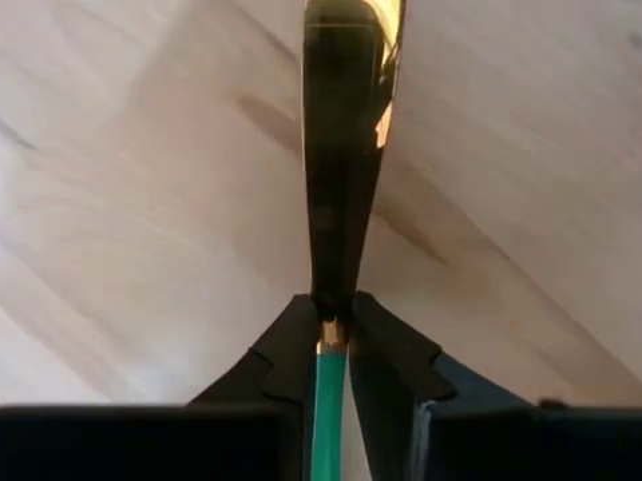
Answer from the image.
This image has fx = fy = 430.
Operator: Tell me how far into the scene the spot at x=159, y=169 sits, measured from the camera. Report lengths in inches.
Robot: It's 4.5 in away.
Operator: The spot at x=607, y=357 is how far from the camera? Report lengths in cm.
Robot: I'd estimate 11.2 cm.
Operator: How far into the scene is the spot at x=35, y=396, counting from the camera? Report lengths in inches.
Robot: It's 5.7 in away.
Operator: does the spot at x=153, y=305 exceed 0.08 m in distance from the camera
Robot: yep
